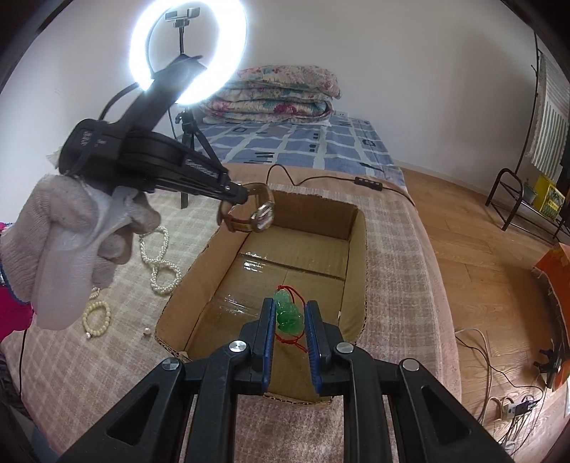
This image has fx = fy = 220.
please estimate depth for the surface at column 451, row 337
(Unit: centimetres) 22 centimetres
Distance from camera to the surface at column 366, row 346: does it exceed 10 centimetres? yes
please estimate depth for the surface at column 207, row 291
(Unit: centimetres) 24 centimetres
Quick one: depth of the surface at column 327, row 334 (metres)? 0.09 metres
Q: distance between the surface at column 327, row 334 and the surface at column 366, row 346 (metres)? 0.17 metres
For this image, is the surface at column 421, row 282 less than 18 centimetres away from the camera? no
